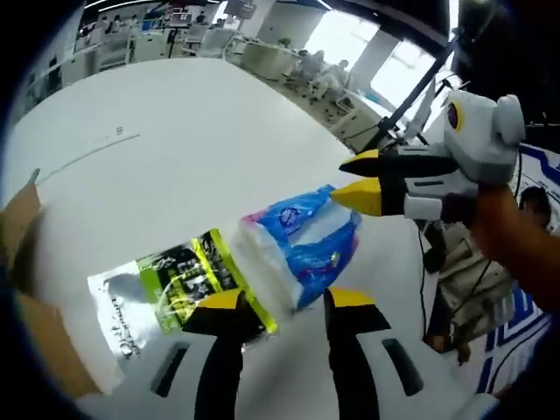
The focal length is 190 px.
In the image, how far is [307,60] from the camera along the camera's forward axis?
116.84 inches

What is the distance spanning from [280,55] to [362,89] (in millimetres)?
1886

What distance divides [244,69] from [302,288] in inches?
169.82

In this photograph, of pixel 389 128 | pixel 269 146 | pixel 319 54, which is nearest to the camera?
pixel 269 146

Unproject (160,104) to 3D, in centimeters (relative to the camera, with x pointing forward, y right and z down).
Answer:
(26.9, -26.0, -21.4)

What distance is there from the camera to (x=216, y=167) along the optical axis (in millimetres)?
237

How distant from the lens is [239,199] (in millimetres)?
224

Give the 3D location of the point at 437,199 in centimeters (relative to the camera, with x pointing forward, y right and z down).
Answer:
(10.5, 11.4, -0.7)

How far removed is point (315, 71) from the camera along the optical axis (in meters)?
2.948

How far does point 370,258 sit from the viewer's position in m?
0.257

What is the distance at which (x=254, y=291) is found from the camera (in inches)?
6.53

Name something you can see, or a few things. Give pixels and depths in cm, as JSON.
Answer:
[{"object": "green-and-silver packet", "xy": [175, 284], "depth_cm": 13.5}, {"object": "white table", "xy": [201, 149], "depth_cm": 24.5}, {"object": "blue plastic pack", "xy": [302, 245], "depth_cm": 15.7}]

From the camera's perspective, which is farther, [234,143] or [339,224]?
[234,143]

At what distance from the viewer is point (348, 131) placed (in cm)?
197.6

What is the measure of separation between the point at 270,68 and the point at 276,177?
390.6 centimetres

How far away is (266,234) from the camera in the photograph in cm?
15.6

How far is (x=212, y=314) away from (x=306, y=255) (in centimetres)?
10.1

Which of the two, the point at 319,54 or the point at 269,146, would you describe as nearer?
the point at 269,146
